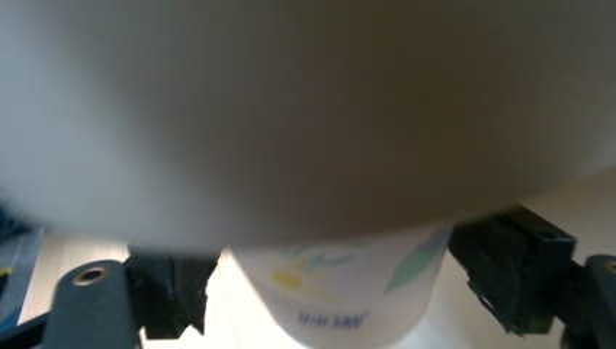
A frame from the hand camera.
**Question:** Distance from the surface at 533,316 to the surface at 454,301?
**Answer:** Best guess: 137 millimeters.

**Question:** Distance from the surface at 227,317 to the surface at 435,301?
**Answer:** Best guess: 132 millimeters.

**Question:** Distance from the surface at 143,263 to the surface at 105,335?
**Answer:** Best guess: 19 millimeters.

**Question:** Looking at this photo, what's the depth of the surface at 510,293?
**Answer:** Maybe 70 millimeters.

**Question:** Judge whether the surface at 105,335 lies more than 100 millimeters away from the camera. Yes or no?
**Answer:** No

